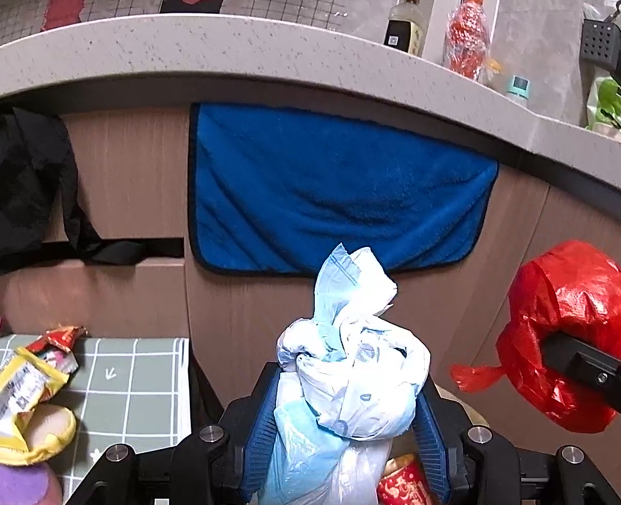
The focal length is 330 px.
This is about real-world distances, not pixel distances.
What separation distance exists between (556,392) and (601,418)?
0.037 m

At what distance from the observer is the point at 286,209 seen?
1.047 ft

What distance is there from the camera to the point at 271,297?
36.9cm

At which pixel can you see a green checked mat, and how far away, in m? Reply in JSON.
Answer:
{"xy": [130, 404], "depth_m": 0.258}

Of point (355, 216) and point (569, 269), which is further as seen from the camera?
point (355, 216)

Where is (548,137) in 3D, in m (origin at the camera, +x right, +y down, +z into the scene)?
(0.294, -0.157, 0.315)

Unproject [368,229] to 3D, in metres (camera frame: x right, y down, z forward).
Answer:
(0.063, -0.026, 0.354)

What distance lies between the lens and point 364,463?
0.297 ft

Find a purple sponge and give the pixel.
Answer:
(7,489)

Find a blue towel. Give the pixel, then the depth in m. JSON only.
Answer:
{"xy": [333, 191], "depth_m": 0.323}

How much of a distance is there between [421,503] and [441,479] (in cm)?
31.0

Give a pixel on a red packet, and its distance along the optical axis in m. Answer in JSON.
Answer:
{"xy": [404, 491], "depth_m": 0.277}

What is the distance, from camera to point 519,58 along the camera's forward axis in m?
0.564

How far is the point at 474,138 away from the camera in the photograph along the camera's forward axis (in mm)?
345

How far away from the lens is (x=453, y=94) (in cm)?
29.0

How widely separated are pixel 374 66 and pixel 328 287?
23.0 cm

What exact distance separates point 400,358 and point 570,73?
741 mm

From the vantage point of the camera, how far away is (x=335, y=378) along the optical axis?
3.63 inches

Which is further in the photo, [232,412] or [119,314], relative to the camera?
[119,314]

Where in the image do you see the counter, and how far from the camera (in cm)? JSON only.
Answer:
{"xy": [236, 53], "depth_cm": 23.0}

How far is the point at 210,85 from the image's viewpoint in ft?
0.837

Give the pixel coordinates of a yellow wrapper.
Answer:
(13, 394)

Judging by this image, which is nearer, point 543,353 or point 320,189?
point 543,353
